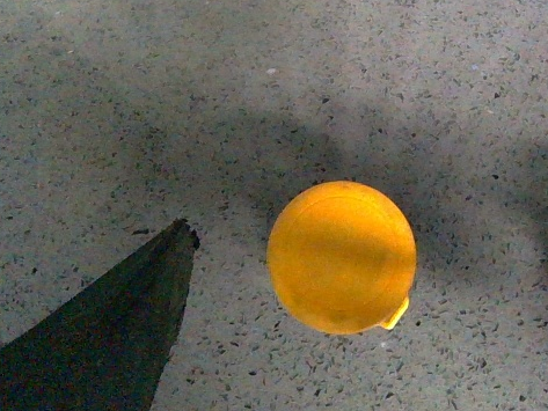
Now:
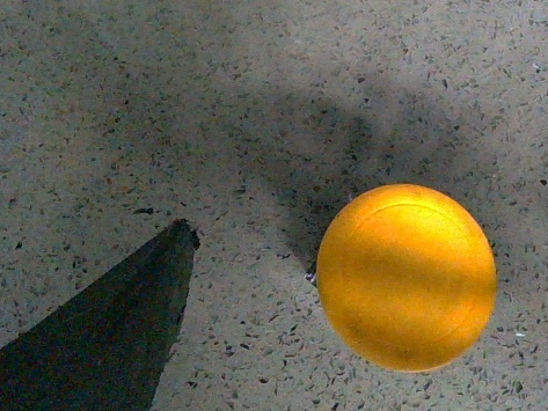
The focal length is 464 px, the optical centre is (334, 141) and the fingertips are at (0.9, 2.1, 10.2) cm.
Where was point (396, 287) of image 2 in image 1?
[329, 264]
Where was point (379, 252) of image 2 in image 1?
[314, 238]
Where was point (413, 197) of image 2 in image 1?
[343, 191]
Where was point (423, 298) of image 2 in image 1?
[352, 271]
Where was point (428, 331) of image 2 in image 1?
[357, 296]
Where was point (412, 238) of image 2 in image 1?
[341, 224]
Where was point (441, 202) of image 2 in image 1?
[367, 193]
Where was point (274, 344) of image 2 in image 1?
[260, 340]
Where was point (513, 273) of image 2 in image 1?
[472, 261]
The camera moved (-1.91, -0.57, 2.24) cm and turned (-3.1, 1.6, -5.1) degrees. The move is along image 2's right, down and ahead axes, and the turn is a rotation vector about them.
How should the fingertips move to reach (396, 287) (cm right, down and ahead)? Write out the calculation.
Same point in image 1: (329, 264)
Lens distortion: small
Without the rotation = (329, 264) rotated by (3.1, -1.6, 5.1) degrees = (307, 236)
Shift in x = 307 - 396 = -89 px
Pixels from centre = 307 - 334 = -27 px
Depth = (focal length × move right - pixels from centre × move ahead) / shift = (464 × (-1.91) - (-27) × 2.24) / (-89) = (-886.24 - (-60.48)) / (-89) = -825.76 / (-89) = 9.3 cm
Right of the camera = (x - centre x) × depth / focal length = (396 - 334) × 9.3 / 464 = 1.2 cm
Down from the camera = (y - centre y) × depth / focal length = (287 - 141) × 9.3 / 464 = 2.9 cm
Offset = (right, down, depth) - fingertips = (1.2, 2.9, 9.3) - (0.9, 2.1, 10.2) = (0.3, 0.8, -0.9) cm
Between the fingers? yes
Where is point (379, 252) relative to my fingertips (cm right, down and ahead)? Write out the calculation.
Same point in image 1: (314, 238)
Lens distortion: small
Without the rotation = (314, 238) rotated by (3.1, -1.6, 5.1) degrees = (294, 210)
Shift in x = 294 - 379 = -85 px
Pixels from centre = 294 - 334 = -40 px
Depth = (focal length × move right - pixels from centre × move ahead) / shift = (464 × (-1.91) - (-40) × 2.24) / (-85) = (-886.24 - (-89.6)) / (-85) = -796.64 / (-85) = 9.4 cm
Right of the camera = (x - centre x) × depth / focal length = (379 - 334) × 9.4 / 464 = 0.9 cm
Down from the camera = (y - centre y) × depth / focal length = (252 - 141) × 9.4 / 464 = 2.2 cm
Offset = (right, down, depth) - fingertips = (0.9, 2.2, 9.4) - (0.9, 2.1, 10.2) = (0.0, 0.1, -0.8) cm
Between the fingers? yes
